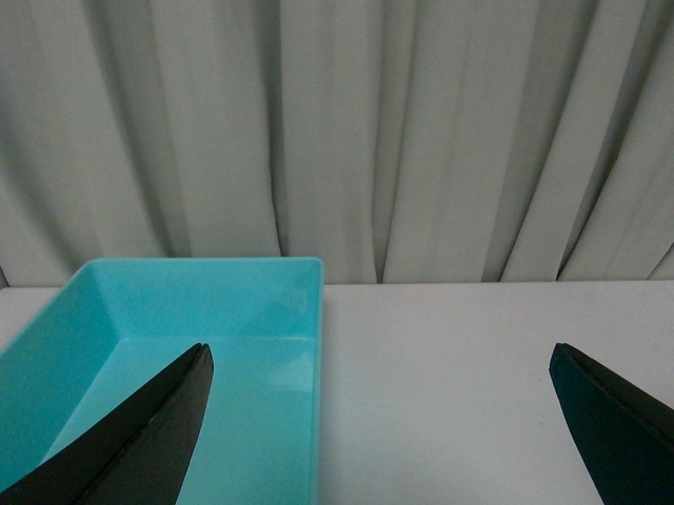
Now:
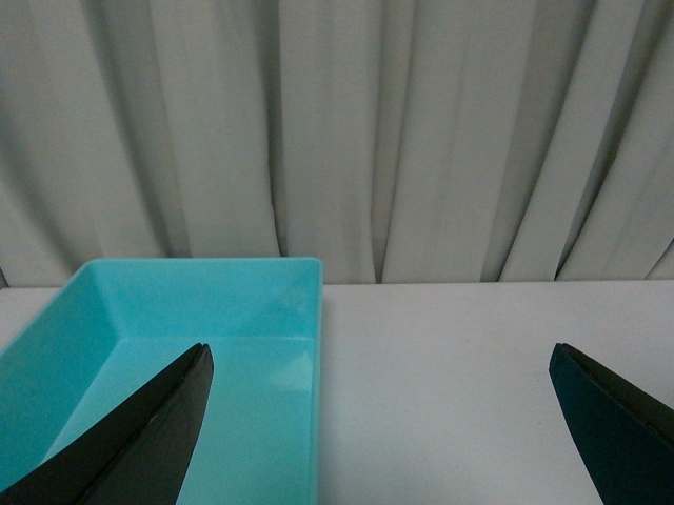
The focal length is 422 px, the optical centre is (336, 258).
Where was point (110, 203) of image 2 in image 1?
[110, 203]
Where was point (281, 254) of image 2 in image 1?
[282, 253]
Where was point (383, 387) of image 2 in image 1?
[384, 388]
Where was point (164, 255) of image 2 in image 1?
[165, 254]
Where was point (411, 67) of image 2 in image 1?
[412, 67]
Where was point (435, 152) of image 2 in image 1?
[436, 151]
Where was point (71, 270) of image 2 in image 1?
[71, 270]
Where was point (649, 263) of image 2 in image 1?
[651, 264]
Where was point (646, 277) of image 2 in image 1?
[647, 277]
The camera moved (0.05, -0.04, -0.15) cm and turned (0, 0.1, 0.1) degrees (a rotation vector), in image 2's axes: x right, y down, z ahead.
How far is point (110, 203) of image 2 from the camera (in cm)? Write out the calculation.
In image 1: (110, 203)
Lens distortion: small
With the camera's turn undone = (110, 203) rotated by (0, -0.1, -0.1) degrees = (109, 203)
Parallax in x = 109 − 110 = -1 px, too small to triangulate
Estimated depth ≈ 48.4 cm
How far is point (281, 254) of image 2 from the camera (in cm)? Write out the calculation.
In image 1: (282, 253)
Lens distortion: small
With the camera's turn undone = (282, 253) rotated by (0, -0.1, -0.1) degrees = (281, 253)
Parallax in y = 253 − 254 = -1 px, too small to triangulate
Estimated depth ≈ 55.4 cm
